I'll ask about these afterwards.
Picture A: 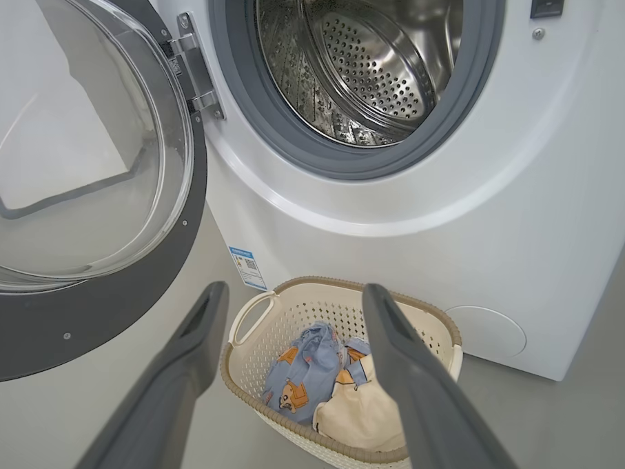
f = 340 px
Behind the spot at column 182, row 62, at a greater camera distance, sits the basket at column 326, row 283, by 133 mm.
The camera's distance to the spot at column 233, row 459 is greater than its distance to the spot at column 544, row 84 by 174 mm.
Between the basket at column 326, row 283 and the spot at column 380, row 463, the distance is 272 mm.
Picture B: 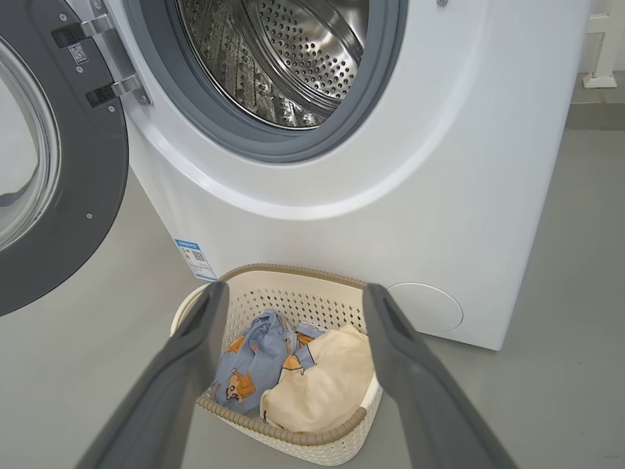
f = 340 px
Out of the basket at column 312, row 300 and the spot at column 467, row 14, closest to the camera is the spot at column 467, row 14.
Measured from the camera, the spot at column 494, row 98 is 274 mm away.
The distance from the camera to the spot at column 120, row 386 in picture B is 542 mm.
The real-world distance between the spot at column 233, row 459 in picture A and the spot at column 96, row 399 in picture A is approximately 306 mm.
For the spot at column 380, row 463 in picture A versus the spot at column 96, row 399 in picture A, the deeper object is the spot at column 96, row 399 in picture A.
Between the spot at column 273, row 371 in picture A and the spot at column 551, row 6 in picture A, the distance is 503 mm.
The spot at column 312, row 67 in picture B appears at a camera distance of 632 mm.
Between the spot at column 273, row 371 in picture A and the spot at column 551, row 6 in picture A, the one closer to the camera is the spot at column 551, row 6 in picture A.
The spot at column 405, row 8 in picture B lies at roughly 275 mm from the camera.
